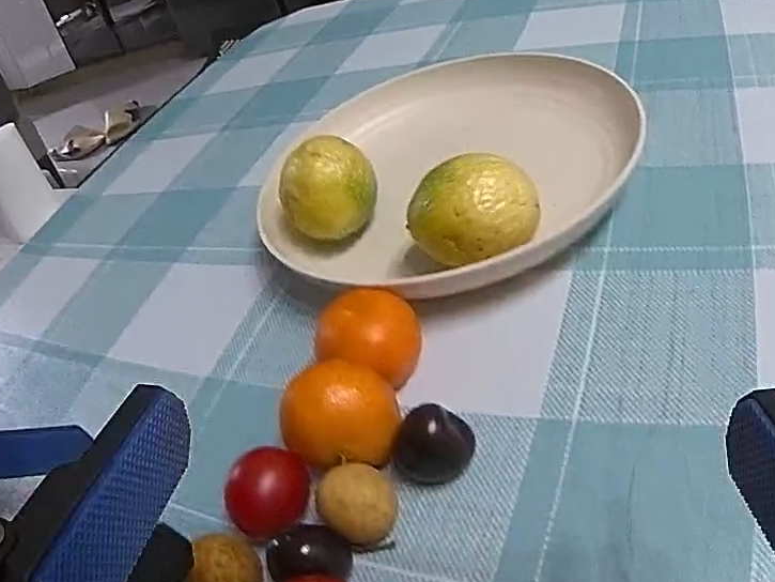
Lit by the same flash from equal distance, which of the small tan round fruit at (359,505) or the large yellow-green fruit at (471,205) would block less of the light? the small tan round fruit
The arm sets a ruler down so it separates the paper roll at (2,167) from the large yellow-green fruit at (471,205). Which side of the ruler is the large yellow-green fruit at (471,205) on in the image, left or right? right
False or true: from the camera, it is false that the large yellow-green fruit at (471,205) is right of the paper roll? false
When packing a bag, which of the large yellow-green fruit at (471,205) or the small tan round fruit at (359,505) is the less bulky item to fit in? the small tan round fruit
If the small tan round fruit at (359,505) were moved to exactly where the paper roll is, would it look bigger in the photo? no
